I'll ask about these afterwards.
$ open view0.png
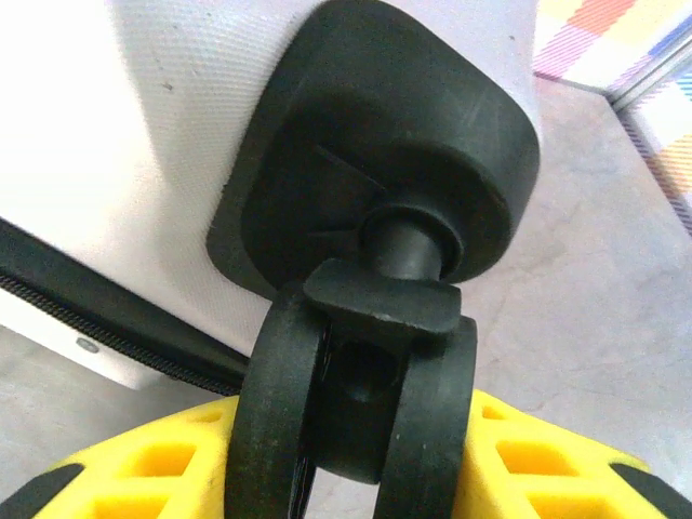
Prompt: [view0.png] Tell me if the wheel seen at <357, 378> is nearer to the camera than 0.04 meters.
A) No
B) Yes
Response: A

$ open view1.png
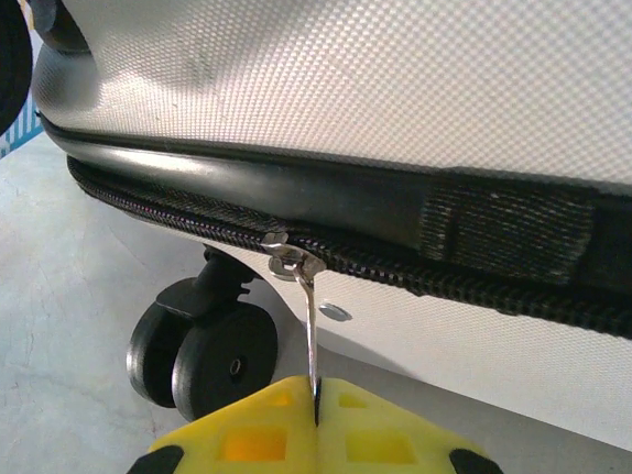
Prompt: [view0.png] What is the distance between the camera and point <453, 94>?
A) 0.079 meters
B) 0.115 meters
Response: A

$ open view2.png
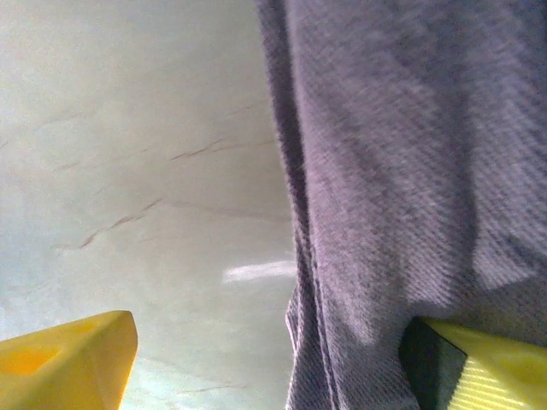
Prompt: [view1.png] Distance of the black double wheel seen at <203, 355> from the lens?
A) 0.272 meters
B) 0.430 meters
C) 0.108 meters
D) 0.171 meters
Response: D

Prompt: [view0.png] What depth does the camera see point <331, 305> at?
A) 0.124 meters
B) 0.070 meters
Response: B

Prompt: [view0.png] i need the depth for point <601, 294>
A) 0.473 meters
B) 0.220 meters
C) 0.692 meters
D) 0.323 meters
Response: A

